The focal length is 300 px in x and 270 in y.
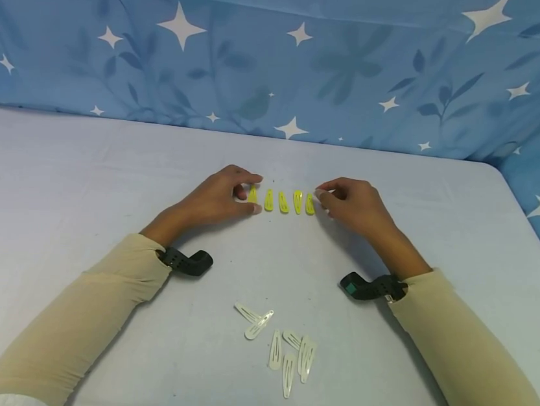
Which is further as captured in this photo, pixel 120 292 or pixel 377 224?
pixel 377 224

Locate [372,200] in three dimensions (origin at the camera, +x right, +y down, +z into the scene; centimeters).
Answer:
(13.4, -0.4, 41.8)

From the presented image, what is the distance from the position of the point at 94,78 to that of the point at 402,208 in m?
0.554

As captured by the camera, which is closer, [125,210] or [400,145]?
[125,210]

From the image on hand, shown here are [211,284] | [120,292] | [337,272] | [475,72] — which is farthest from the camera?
[475,72]

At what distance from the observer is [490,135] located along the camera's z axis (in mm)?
562

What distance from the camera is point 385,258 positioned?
0.380m

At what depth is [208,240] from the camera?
421 millimetres

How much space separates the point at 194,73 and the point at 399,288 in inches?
17.08

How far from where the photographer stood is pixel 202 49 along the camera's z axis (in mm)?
427

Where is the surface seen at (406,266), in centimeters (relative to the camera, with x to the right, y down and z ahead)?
(15.7, 8.3, 36.8)

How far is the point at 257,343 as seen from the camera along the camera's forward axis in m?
0.350

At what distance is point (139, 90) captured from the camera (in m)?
0.498

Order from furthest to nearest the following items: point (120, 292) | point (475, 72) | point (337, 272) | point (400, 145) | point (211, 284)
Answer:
point (400, 145)
point (475, 72)
point (337, 272)
point (211, 284)
point (120, 292)

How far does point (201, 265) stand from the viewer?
0.377 m

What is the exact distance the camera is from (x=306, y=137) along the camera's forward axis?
1.907ft

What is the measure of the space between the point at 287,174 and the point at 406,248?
23.3 cm

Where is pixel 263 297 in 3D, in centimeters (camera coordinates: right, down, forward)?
(-0.9, 13.4, 38.5)

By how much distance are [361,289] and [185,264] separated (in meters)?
0.218

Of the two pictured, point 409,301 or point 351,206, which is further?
point 351,206

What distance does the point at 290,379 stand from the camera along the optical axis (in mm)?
333

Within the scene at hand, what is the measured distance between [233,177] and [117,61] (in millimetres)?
271

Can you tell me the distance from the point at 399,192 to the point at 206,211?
0.346 meters
